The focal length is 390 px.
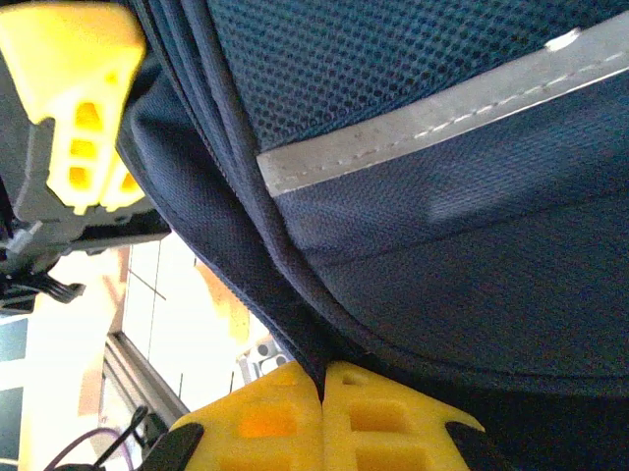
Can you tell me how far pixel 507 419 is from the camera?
0.082 meters

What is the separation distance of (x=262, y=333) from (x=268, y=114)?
0.280 m

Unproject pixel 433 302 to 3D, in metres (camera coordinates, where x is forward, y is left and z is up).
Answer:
(0.081, -0.025, -0.013)

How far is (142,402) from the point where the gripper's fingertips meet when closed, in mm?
538

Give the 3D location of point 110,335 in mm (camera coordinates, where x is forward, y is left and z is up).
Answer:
(656, 346, -163)

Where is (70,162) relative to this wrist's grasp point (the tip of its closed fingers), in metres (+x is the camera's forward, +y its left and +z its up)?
(0.027, 0.078, 0.059)

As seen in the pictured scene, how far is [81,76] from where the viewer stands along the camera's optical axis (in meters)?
0.107

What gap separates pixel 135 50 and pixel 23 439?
74.0cm

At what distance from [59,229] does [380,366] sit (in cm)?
12.0

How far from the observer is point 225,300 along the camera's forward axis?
363 mm

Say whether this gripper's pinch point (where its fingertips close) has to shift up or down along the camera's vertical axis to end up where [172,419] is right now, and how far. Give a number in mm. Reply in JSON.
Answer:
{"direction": "down", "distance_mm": 181}

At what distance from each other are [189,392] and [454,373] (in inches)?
16.31

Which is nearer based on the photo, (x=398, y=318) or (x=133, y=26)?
(x=398, y=318)

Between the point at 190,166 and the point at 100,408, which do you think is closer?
the point at 190,166

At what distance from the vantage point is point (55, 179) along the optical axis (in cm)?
12.1

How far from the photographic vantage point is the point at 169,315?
47.1 cm

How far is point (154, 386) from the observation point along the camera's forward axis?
504mm

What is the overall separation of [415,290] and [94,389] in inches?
29.63

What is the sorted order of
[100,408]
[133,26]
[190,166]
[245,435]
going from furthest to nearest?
[100,408]
[133,26]
[190,166]
[245,435]

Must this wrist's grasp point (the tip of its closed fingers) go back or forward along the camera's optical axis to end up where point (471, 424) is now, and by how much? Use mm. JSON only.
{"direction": "back", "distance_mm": 30}

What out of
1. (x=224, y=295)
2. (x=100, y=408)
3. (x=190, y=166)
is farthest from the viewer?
(x=100, y=408)

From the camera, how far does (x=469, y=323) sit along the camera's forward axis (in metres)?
0.080

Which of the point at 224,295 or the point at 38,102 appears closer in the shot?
the point at 38,102

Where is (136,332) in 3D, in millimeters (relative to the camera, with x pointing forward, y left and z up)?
(554, 256, -133)

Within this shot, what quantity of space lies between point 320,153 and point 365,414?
0.160 feet

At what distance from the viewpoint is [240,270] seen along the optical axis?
0.084 m

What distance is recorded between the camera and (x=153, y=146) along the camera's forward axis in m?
0.094
